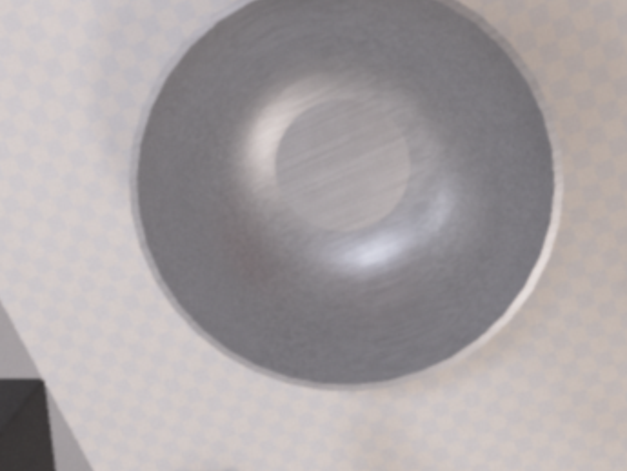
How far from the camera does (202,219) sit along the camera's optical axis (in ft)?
0.807

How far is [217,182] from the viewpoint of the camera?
250mm

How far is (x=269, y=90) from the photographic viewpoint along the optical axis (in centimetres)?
24.3

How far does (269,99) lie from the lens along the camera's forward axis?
9.70 inches

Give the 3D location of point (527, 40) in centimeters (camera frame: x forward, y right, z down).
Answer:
(24.1, 9.5, -8.7)

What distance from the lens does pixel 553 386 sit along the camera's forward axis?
0.966ft

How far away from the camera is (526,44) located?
9.49 inches

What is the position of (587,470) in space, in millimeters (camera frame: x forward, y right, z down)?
(309, 144, 121)

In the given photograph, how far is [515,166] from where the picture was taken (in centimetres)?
22.2

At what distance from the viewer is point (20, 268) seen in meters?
0.289

